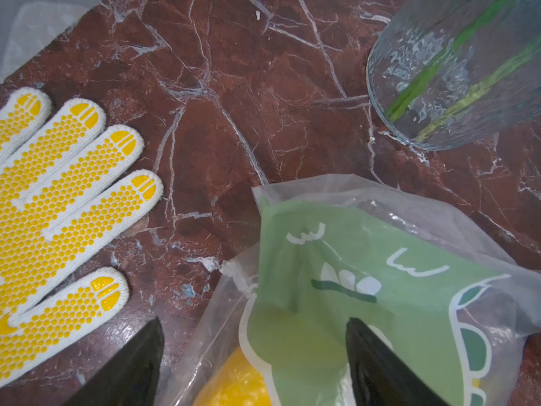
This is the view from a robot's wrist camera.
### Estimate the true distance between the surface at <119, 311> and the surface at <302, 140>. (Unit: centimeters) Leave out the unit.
18.4

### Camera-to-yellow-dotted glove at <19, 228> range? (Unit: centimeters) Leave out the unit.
13.9

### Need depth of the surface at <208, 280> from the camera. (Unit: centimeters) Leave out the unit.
16.6

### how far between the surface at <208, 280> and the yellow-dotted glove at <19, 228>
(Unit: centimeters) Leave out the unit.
12.8

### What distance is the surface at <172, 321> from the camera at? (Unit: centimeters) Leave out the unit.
15.7

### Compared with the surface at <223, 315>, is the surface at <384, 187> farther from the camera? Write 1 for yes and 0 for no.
1

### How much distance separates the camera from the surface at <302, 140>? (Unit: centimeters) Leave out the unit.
19.8

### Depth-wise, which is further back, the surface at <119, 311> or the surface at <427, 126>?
surface at <427, 126>

